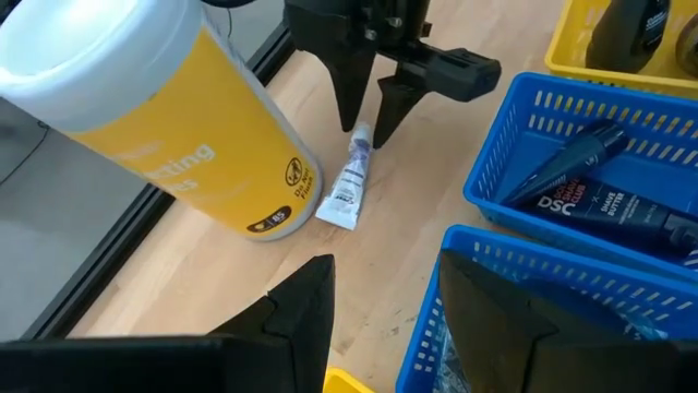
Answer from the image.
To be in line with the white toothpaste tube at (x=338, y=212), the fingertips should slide 2.2 centimetres to the left.
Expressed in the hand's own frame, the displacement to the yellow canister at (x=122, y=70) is 11.2 centimetres to the left, 5.7 centimetres up and 6.8 centimetres forward.
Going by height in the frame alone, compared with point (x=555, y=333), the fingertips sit higher.
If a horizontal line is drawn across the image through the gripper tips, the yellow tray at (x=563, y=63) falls above it.
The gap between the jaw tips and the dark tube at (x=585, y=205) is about 20.9 centimetres.
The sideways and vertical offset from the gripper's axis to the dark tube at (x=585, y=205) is 15.5 centimetres to the right and 3.3 centimetres down.
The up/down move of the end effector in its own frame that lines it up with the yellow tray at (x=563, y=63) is 6.2 centimetres up.
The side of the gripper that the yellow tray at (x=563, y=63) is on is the right.
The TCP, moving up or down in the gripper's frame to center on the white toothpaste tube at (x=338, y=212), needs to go 6.1 centimetres down.
